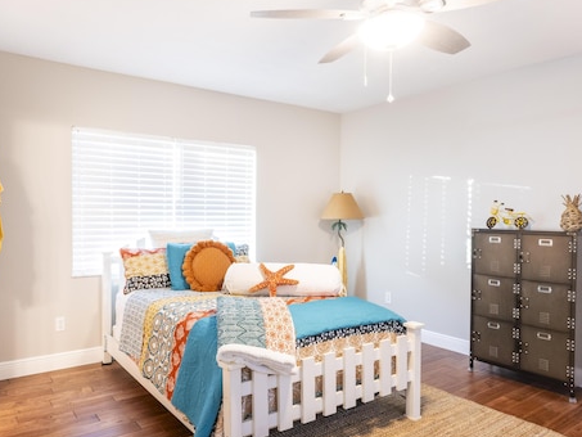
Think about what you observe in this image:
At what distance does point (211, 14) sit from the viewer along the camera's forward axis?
2.74 m

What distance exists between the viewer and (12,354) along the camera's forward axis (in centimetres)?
333

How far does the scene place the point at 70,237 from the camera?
142 inches

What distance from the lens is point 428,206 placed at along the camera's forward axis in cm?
446

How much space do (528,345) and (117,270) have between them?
338cm

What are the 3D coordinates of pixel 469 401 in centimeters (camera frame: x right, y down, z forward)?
(125, 129, 306)

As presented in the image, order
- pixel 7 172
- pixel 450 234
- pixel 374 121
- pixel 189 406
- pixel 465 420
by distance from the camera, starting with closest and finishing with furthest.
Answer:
pixel 189 406 → pixel 465 420 → pixel 7 172 → pixel 450 234 → pixel 374 121

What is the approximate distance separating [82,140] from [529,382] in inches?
164

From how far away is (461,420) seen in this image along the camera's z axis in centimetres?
274

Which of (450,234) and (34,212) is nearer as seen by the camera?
(34,212)

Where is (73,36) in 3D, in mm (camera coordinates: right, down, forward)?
(-1528, -1275, 3059)

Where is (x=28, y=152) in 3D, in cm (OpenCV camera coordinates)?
(-209, -53, 343)

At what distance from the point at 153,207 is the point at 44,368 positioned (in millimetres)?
1622

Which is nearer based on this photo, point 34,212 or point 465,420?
point 465,420

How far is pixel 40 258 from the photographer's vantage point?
3476mm

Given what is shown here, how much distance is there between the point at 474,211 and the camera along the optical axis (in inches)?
160

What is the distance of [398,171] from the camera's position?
187 inches

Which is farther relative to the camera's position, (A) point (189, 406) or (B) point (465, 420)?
(B) point (465, 420)

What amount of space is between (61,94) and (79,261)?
1.40 metres

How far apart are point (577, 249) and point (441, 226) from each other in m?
1.33

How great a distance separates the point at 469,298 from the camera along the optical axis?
13.4ft

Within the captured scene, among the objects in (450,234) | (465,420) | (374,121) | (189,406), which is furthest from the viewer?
(374,121)

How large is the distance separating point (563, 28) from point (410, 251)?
2351mm
